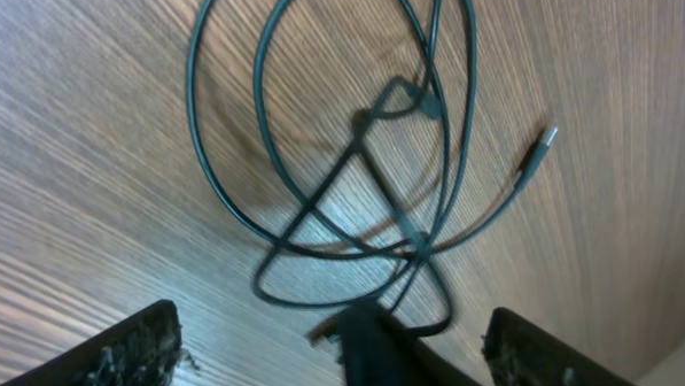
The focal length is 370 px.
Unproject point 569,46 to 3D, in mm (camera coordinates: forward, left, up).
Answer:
(235, -144, 93)

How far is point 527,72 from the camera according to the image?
23.1 cm

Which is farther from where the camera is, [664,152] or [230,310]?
[664,152]

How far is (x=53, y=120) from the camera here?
0.461 ft

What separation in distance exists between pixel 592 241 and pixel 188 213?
1.268 feet

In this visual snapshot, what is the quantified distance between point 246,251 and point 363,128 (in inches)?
3.69

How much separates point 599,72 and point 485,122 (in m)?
0.099

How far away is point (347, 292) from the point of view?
0.259 metres

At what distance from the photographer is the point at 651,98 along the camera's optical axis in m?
0.300

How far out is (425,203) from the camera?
0.249 m

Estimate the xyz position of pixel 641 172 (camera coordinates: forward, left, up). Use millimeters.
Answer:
(353, -284, 19)

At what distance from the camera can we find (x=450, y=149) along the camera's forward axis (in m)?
0.235

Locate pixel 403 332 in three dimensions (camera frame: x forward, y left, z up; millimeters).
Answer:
(138, -22, -52)

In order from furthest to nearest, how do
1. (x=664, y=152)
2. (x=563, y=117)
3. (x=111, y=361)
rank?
(x=664, y=152) → (x=563, y=117) → (x=111, y=361)

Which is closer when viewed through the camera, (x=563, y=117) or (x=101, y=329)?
(x=101, y=329)

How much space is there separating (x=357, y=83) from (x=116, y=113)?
0.108 metres

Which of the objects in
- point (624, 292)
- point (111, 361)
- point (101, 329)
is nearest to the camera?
point (111, 361)

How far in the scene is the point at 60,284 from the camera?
0.172 meters

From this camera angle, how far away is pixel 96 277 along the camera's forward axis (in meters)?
0.178

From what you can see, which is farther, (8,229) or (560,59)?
(560,59)

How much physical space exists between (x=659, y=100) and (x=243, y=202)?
1.121 feet

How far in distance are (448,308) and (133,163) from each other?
270 mm

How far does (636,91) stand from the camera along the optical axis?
0.943ft
